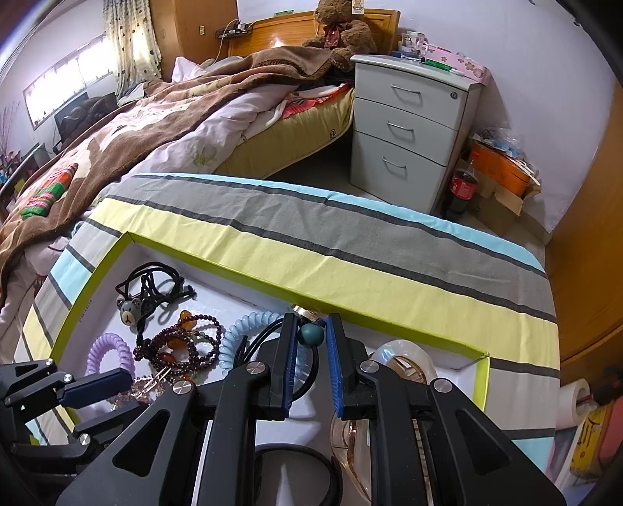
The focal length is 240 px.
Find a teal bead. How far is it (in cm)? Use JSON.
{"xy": [312, 335], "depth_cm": 11.5}
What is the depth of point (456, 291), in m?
0.156
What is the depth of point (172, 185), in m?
0.252
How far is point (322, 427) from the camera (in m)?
0.108
